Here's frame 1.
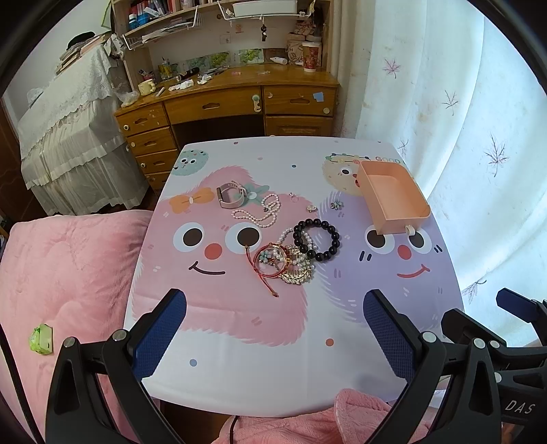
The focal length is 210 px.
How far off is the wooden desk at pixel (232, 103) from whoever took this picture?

831 mm

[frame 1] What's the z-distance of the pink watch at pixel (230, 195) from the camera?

450 mm

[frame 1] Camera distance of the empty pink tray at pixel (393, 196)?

431 mm

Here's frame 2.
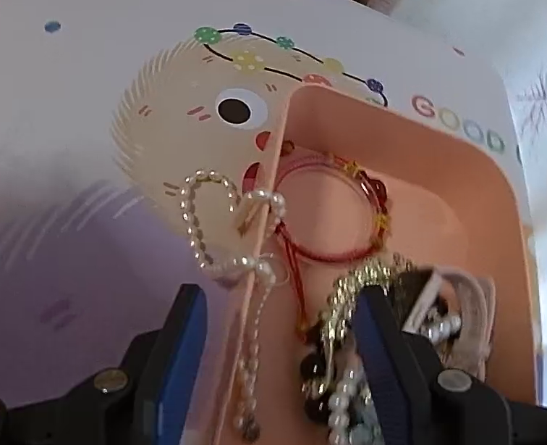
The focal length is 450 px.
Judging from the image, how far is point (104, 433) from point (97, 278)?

117 mm

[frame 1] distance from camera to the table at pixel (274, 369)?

261 mm

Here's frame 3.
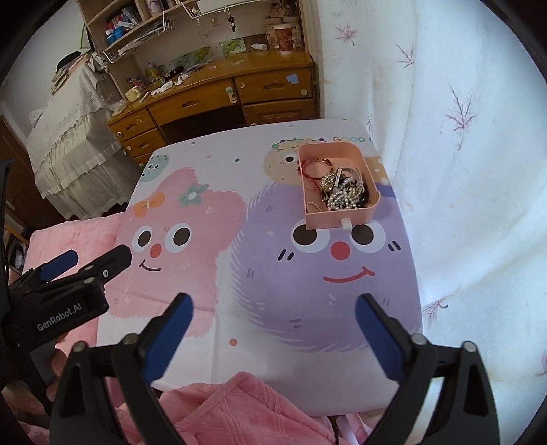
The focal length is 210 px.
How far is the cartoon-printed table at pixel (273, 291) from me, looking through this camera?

321 mm

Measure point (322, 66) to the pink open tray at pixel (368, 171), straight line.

359 mm

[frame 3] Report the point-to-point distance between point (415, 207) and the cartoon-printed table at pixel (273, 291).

266 mm

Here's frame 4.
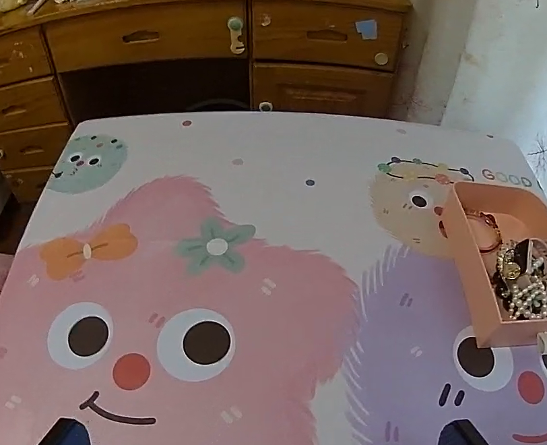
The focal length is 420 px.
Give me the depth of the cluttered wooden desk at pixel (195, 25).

847 mm

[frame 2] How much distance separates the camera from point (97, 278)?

175 mm

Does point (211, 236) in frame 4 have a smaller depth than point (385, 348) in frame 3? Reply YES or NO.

NO

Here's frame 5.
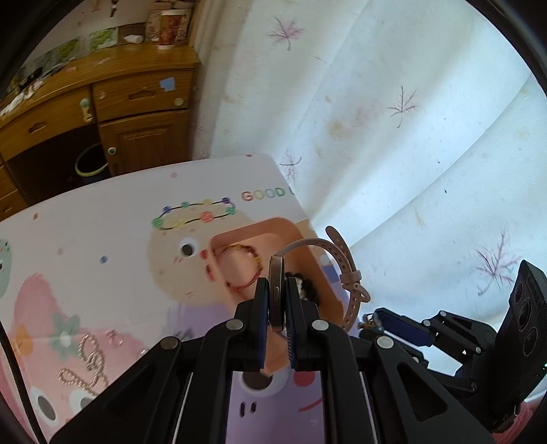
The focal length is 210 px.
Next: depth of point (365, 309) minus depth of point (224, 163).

-78 mm

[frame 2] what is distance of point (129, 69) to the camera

229 mm

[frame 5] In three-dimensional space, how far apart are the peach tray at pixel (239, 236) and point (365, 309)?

226 mm

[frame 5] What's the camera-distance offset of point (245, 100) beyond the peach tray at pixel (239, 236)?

44 mm

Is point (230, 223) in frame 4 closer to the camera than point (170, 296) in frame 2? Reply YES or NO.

NO

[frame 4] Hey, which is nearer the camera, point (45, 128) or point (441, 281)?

point (441, 281)

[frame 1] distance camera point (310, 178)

471 mm

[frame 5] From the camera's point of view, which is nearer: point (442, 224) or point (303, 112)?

point (442, 224)

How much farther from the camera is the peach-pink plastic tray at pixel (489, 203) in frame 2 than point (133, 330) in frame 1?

151 mm

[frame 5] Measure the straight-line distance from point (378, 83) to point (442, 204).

147 mm

